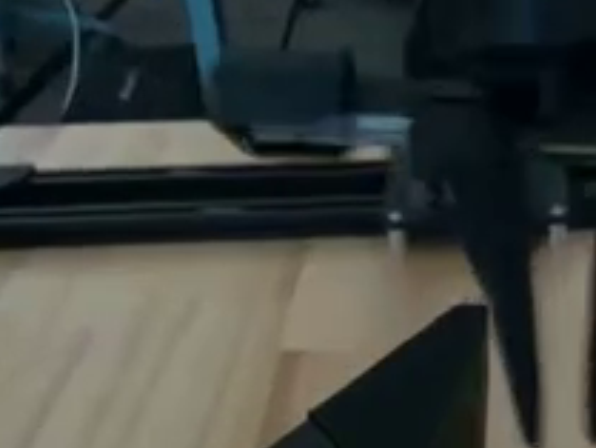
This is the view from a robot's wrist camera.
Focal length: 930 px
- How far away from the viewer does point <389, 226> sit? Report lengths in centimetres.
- 61.8 cm.
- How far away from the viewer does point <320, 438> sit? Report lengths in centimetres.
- 7.4 cm.
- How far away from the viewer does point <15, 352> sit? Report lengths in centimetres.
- 58.8 cm.
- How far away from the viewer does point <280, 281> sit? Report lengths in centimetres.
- 61.1 cm.
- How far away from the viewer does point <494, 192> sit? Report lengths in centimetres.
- 22.6 cm.
